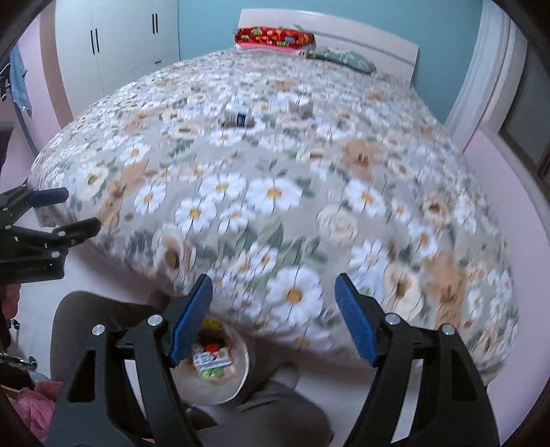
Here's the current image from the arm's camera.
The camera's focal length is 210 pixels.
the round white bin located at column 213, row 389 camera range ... 19.9 in
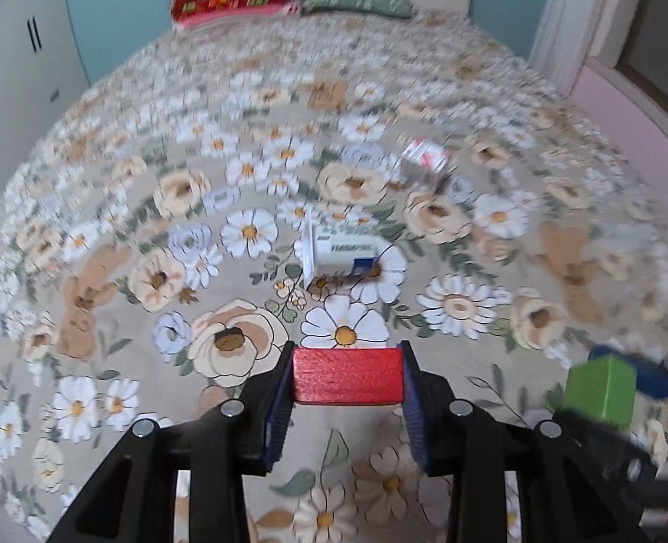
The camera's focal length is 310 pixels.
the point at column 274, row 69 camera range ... 25.1 in
